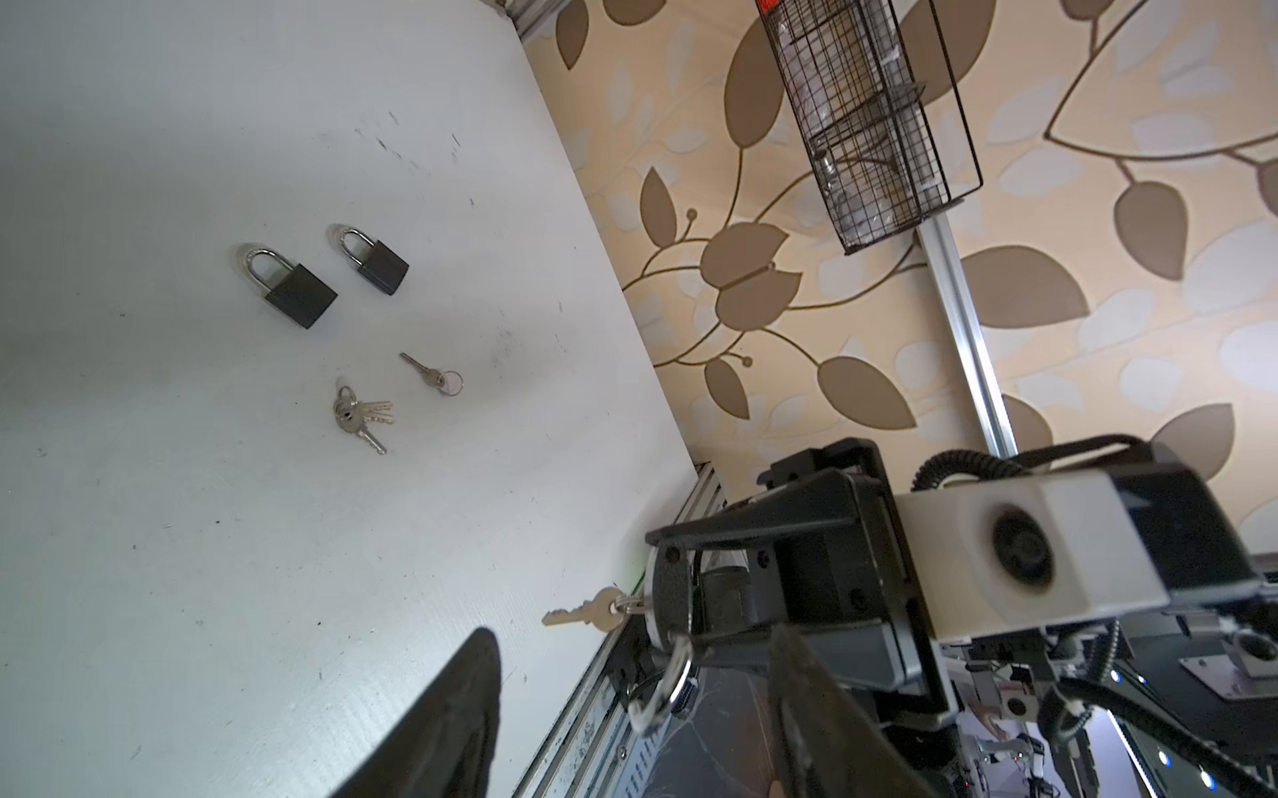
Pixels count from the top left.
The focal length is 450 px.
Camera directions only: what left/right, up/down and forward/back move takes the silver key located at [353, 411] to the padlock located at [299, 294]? Left: 2.6 centimeters / up: 7.3 centimeters / back: 1.5 centimeters.
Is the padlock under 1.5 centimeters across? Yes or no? No.
